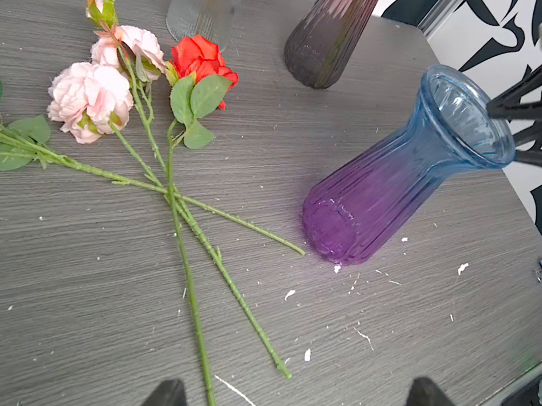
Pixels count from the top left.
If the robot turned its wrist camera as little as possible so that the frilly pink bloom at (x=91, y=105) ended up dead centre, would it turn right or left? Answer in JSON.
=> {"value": "left"}
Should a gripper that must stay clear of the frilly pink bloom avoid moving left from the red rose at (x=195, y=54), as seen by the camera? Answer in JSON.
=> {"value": "yes"}
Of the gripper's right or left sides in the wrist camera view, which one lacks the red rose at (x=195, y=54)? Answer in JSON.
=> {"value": "right"}
